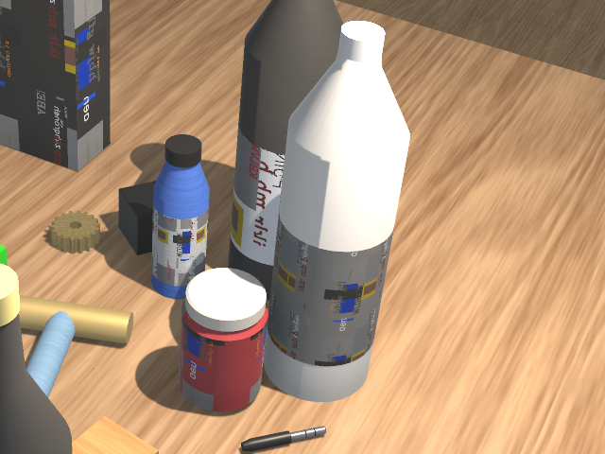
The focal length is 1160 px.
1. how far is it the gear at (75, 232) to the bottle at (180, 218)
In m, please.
0.138 meters
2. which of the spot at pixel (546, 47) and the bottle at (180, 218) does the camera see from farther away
The spot at pixel (546, 47)
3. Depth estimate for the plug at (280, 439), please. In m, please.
0.889 meters
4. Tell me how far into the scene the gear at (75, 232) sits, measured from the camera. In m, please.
1.056 meters
